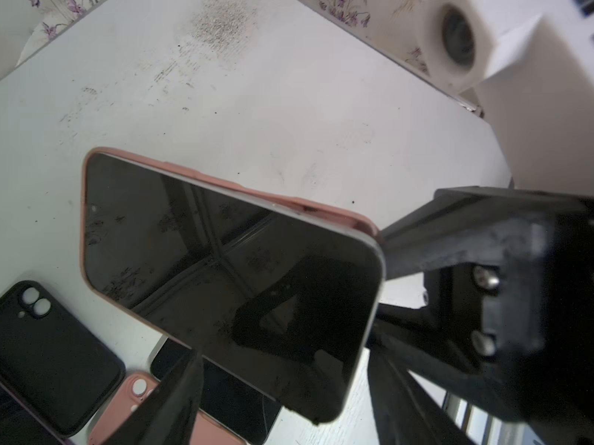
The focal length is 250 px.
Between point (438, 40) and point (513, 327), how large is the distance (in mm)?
96

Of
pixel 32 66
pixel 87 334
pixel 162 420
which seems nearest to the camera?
pixel 162 420

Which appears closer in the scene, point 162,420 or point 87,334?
point 162,420

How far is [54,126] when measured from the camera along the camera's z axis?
0.320 metres

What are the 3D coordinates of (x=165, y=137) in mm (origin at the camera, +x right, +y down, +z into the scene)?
(-185, -113, 344)

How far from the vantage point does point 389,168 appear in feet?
1.301

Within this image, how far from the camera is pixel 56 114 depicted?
0.325 m

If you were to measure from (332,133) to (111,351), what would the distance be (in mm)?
389

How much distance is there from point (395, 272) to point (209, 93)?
1.273 feet

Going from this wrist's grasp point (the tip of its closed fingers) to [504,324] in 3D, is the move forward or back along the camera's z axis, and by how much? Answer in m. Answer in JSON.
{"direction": "back", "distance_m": 0.020}

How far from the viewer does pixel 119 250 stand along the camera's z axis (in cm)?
11.5

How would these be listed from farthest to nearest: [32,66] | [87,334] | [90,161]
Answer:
1. [32,66]
2. [87,334]
3. [90,161]

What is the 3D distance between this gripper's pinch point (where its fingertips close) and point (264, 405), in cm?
23.2

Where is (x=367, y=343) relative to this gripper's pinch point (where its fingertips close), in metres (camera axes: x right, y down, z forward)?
(0.030, -0.008, 0.000)

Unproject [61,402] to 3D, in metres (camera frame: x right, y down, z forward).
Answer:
(-0.239, 0.170, 0.246)

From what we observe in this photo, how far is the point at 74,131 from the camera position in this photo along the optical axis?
323 mm

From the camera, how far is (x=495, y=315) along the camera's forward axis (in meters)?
0.076

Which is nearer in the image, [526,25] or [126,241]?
[526,25]

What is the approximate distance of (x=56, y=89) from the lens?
334 millimetres

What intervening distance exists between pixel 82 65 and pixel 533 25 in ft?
1.633

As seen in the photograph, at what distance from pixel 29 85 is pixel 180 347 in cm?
39.2

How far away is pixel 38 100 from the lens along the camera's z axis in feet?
1.066

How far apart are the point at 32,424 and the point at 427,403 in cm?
36.6

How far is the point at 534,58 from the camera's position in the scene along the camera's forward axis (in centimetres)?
7.7

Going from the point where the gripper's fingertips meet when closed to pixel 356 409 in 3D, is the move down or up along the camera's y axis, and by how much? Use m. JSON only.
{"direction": "down", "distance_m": 0.155}

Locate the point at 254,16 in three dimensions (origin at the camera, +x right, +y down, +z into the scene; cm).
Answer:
(-7.5, -33.7, 43.1)

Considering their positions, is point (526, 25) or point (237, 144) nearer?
point (526, 25)
